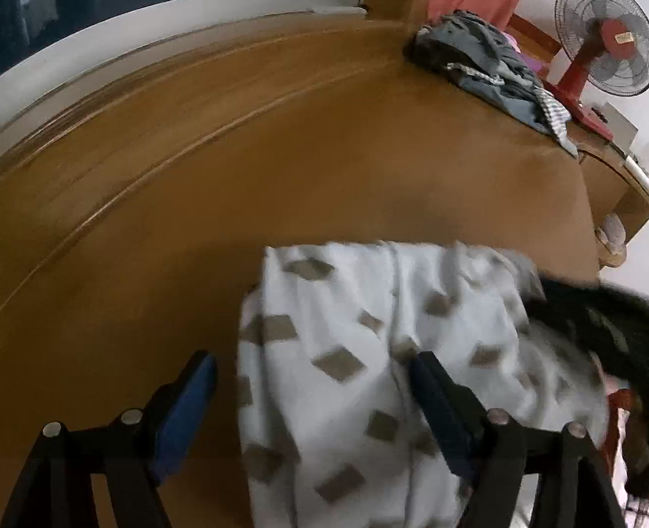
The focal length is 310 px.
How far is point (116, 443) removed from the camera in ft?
0.211

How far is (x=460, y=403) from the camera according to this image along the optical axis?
7.4 centimetres

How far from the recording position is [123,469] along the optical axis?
0.056m

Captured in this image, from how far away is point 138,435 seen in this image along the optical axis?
7.2 cm

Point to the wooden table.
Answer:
(272, 154)

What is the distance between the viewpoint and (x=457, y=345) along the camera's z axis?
10.7 centimetres

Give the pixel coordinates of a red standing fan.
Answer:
(604, 45)

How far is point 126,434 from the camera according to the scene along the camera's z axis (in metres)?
0.070

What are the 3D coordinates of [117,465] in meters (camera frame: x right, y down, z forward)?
(-0.058, 0.057, 0.056)

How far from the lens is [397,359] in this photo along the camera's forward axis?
0.104m

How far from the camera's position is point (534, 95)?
15.95 inches
